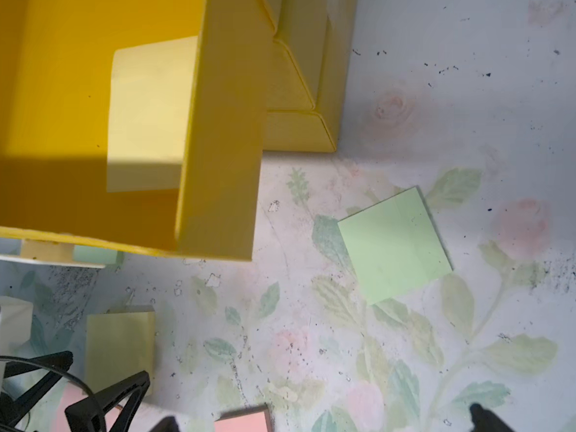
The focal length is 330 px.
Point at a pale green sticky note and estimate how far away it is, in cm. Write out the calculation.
Position in the image: (389, 235)
Edges: (352, 264), (434, 229)
Size in the image = sqrt((434 - 352)^2 + (264 - 229)^2) = 89 px
Physical size: about 7.7 cm
Depth = focal length * physical size / size in the image = 330 * 7.7 / 89 = 28.6 cm
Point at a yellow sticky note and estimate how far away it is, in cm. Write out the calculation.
Position in the image: (152, 70)
Edges: (145, 190), (155, 42)
Size in the image = sqrt((155 - 145)^2 + (190 - 42)^2) = 148 px
Physical size: about 7.5 cm
Depth = focal length * physical size / size in the image = 330 * 7.5 / 148 = 16.7 cm
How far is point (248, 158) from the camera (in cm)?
15.4
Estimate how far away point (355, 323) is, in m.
0.29
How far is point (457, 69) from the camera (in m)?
0.30
